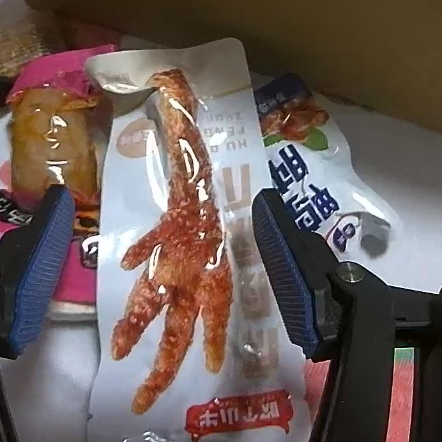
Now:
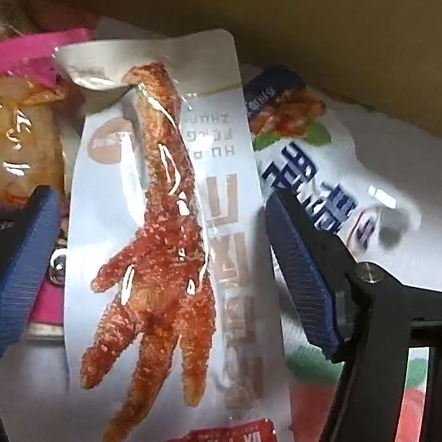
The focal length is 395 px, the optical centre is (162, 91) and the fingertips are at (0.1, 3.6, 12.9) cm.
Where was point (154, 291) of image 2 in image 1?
[178, 266]
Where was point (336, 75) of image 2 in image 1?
[339, 81]
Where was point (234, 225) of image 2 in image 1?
[248, 209]
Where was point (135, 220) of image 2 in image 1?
[160, 206]
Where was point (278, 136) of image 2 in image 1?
[280, 138]
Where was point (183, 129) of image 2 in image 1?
[200, 127]
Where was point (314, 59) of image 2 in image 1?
[320, 66]
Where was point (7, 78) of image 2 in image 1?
[44, 89]
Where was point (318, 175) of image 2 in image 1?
[308, 177]
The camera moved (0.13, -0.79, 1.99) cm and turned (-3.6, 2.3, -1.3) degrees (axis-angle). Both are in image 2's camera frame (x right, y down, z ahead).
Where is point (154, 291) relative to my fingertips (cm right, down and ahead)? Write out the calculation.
Same point in image 1: (178, 266)
Lens distortion: too large to triangulate
Depth by eye ≈ 10.5 cm
Right of the camera ≈ -0.2 cm
Down from the camera ≈ 5.9 cm
Offset = (right, down, depth) - fingertips = (-0.2, 5.9, 10.5) - (0.1, 3.6, 12.9) = (-0.3, 2.3, -2.4) cm
Would closing now pinch that exact spot? maybe
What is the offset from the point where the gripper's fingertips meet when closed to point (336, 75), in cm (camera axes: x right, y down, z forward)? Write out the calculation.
Same point in image 1: (339, 81)
Lens distortion: too large to triangulate
Depth by eye ≈ 15.3 cm
Right of the camera ≈ 7.3 cm
Down from the camera ≈ -0.7 cm
Offset = (right, down, depth) - fingertips = (7.3, -0.7, 15.3) - (0.1, 3.6, 12.9) = (7.2, -4.3, 2.4) cm
Would closing now pinch that exact spot? no
